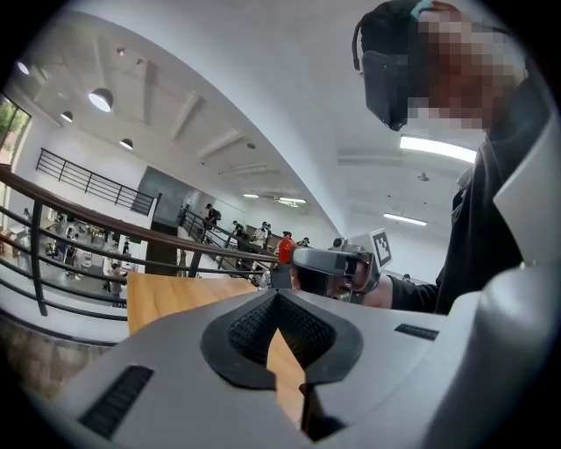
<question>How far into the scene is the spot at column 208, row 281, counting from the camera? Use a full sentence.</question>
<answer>Seen from the camera, the spot at column 208, row 281 lies at a depth of 0.80m.</answer>
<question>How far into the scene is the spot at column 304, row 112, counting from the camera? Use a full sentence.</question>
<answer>Seen from the camera, the spot at column 304, row 112 lies at a depth of 1.40m.</answer>
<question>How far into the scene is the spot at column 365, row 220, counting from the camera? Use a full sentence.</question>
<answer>Seen from the camera, the spot at column 365, row 220 lies at a depth of 3.77m.</answer>
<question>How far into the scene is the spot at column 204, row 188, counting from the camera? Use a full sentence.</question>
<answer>Seen from the camera, the spot at column 204, row 188 lies at a depth of 5.12m.</answer>
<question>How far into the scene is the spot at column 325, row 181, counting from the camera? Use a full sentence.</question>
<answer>Seen from the camera, the spot at column 325, row 181 lies at a depth of 2.16m.</answer>
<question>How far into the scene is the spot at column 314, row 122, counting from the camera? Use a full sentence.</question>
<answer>Seen from the camera, the spot at column 314, row 122 lies at a depth of 1.58m.</answer>
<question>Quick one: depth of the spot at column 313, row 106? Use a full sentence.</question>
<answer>From where the picture was taken, the spot at column 313, row 106 is about 1.47m away.</answer>
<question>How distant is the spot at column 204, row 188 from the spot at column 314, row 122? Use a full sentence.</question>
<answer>A string stretched from the spot at column 314, row 122 to the spot at column 204, row 188 would measure 5.09m.</answer>
